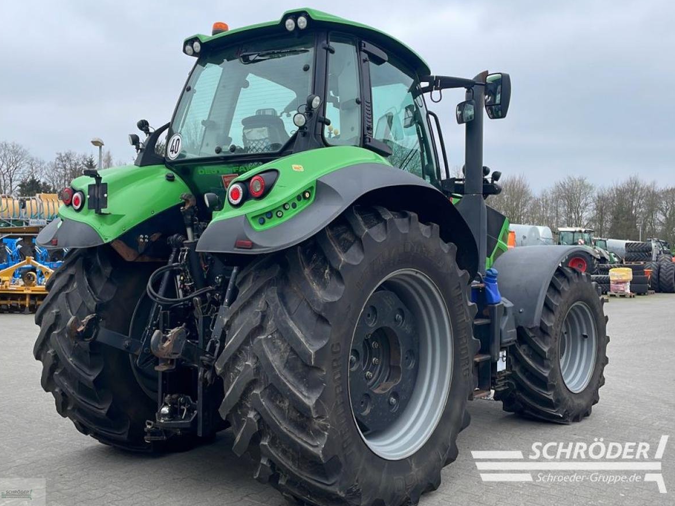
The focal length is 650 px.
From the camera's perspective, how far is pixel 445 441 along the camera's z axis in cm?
381

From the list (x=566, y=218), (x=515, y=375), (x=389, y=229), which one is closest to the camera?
(x=389, y=229)

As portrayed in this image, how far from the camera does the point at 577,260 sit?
5.81m

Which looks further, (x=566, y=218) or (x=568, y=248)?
(x=566, y=218)

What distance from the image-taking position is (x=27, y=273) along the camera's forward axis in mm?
14784

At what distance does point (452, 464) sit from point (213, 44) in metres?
3.26

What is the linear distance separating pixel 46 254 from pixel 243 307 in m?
15.6

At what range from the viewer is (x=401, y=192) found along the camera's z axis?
3758 mm

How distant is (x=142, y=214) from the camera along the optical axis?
403 centimetres

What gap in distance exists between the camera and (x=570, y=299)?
541cm

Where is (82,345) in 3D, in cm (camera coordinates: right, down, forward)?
(-155, 57, 395)

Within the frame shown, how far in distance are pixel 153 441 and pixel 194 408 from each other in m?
0.60

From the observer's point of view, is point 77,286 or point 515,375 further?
point 515,375

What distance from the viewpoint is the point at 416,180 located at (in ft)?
11.9

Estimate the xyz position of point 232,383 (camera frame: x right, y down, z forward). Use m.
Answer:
(-0.49, 0.61, 3.04)

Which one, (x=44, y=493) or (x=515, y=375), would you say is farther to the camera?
(x=515, y=375)

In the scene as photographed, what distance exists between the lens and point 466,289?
13.1ft

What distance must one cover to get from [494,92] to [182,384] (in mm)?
3057

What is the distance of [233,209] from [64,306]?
158cm

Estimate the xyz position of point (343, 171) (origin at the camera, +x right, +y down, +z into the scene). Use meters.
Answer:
(0.03, -0.41, 3.28)

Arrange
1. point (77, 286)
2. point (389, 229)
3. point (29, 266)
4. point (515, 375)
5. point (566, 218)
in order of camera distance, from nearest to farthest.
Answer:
1. point (389, 229)
2. point (77, 286)
3. point (515, 375)
4. point (29, 266)
5. point (566, 218)

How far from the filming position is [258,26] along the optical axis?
4.10 m

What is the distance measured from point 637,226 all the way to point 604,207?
2858 millimetres
